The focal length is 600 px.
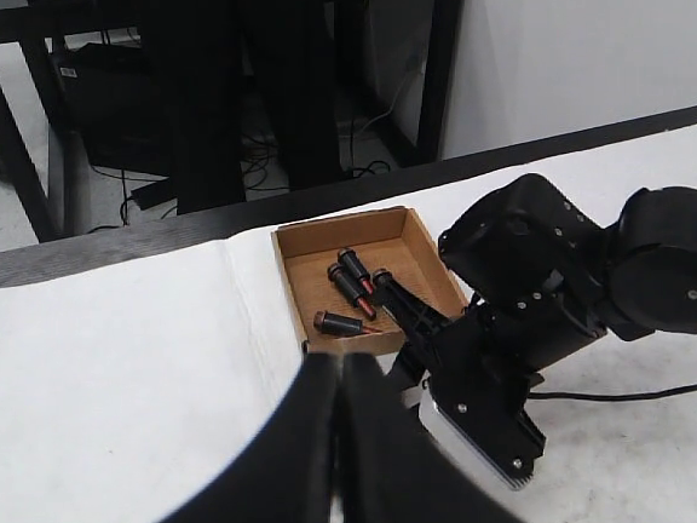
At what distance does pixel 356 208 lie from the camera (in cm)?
69.4

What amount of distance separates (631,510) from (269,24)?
1.02 meters

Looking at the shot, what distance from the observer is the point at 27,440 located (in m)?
0.48

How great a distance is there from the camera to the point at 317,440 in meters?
0.08

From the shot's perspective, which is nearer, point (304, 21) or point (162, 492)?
point (162, 492)

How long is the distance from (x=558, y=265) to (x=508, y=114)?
1157 mm

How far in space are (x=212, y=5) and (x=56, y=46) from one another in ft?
3.21

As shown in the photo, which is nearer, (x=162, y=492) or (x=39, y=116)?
(x=162, y=492)

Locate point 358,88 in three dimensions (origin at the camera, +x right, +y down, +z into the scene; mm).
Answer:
(40, -671, 2298)

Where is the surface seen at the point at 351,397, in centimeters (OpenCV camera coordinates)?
(0.0, 2.2, 9.8)

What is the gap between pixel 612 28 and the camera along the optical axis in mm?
1046

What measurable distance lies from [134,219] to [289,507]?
1808mm

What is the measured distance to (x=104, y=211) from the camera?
5.838 ft

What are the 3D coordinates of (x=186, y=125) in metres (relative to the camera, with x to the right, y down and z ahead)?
(-0.337, -0.285, 1.232)

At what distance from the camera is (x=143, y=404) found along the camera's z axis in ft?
1.64

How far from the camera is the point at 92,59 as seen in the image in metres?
1.75

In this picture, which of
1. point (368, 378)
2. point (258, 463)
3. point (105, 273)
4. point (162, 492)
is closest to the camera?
point (258, 463)

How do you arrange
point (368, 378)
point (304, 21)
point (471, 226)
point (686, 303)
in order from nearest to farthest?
1. point (368, 378)
2. point (686, 303)
3. point (471, 226)
4. point (304, 21)

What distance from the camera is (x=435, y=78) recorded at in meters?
1.62

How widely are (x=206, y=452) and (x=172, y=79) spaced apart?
89.0 cm

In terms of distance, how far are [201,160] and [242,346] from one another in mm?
829

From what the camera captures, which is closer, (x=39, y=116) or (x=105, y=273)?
(x=105, y=273)

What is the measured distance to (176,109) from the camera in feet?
3.97
